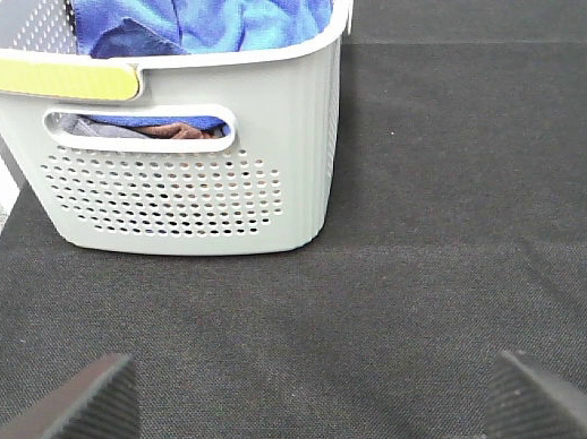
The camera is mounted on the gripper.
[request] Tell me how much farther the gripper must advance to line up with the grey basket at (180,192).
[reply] That'd be 0.293m.
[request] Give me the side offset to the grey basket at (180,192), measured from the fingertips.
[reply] Roughly 0.092m to the left for the grey basket at (180,192).
